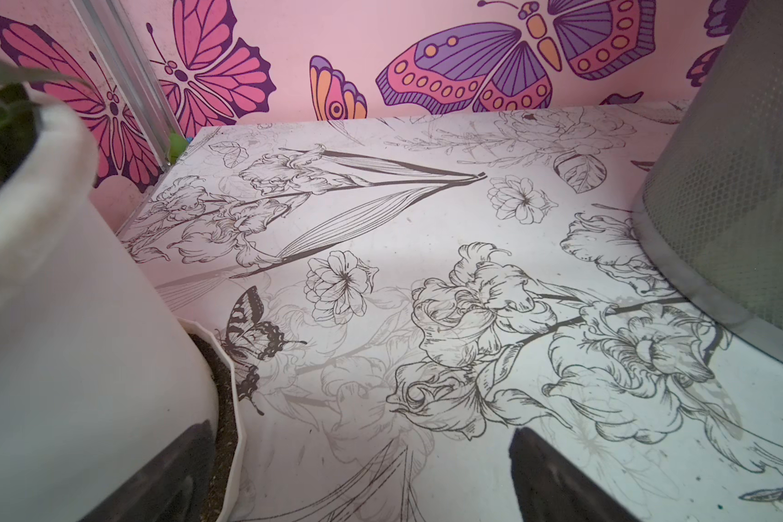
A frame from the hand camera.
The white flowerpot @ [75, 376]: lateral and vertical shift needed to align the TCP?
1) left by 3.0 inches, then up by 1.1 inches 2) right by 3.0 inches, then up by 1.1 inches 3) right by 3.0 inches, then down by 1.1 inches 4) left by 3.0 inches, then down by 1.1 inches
1
